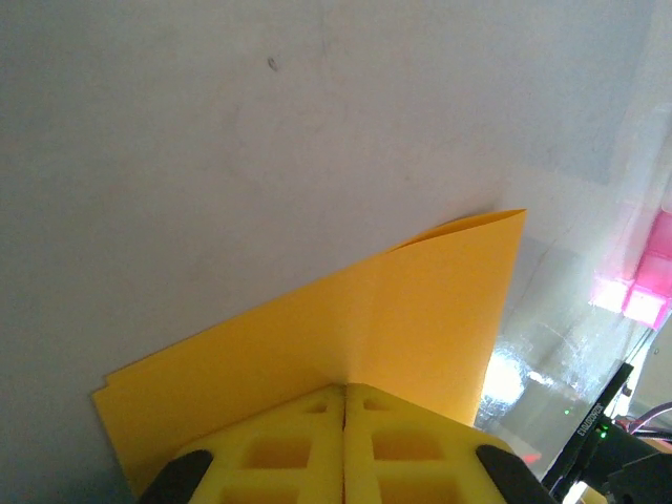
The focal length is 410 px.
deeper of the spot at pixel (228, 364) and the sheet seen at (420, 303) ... the sheet seen at (420, 303)
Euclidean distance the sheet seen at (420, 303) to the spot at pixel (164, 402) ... 60 millimetres
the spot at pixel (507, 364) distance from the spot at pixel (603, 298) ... 119 millimetres
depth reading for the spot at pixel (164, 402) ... 62 millimetres
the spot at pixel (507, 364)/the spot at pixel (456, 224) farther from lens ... the spot at pixel (507, 364)
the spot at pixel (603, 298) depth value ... 243 millimetres
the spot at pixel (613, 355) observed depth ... 361 millimetres
